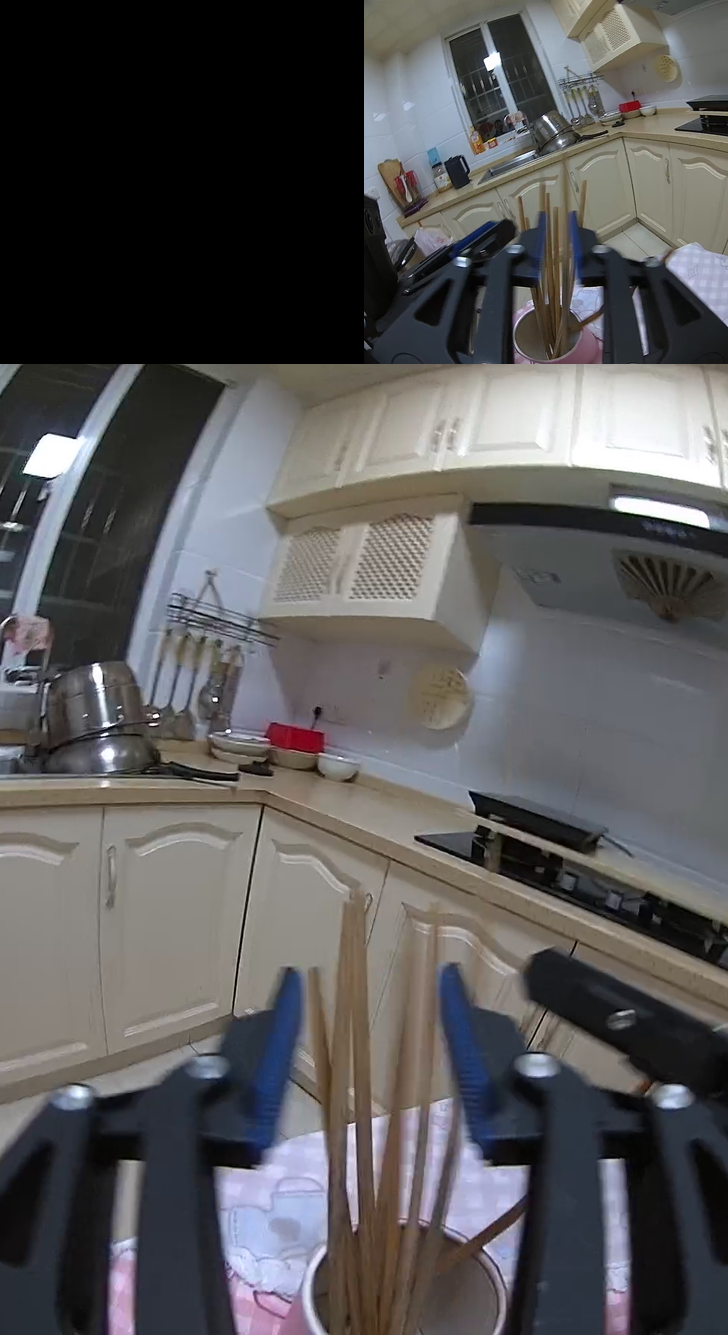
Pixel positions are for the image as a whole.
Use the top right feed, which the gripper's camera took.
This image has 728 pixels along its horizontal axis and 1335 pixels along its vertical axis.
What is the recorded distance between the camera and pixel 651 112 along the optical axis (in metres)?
1.193

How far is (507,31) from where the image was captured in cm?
121.8

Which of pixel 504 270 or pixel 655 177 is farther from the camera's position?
pixel 655 177

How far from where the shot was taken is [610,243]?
1.222 meters

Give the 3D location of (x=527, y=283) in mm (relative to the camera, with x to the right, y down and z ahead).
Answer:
(-10, 49, 72)

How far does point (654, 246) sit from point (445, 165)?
1602mm

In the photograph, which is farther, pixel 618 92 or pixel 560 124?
pixel 618 92

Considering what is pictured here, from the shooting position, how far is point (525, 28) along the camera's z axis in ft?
4.042

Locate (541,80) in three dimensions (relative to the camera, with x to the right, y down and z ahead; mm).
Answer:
(-61, -967, 1444)

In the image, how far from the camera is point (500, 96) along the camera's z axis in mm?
1434

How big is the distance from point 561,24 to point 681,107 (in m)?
1.361

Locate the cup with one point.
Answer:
(585,347)

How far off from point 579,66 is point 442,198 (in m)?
1.637

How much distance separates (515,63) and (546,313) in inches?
69.90

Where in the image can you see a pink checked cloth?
(724, 286)

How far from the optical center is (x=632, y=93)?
4.586 feet

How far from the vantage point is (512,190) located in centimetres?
100.4

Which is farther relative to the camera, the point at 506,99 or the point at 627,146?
the point at 506,99

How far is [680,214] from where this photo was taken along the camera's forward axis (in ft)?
2.367
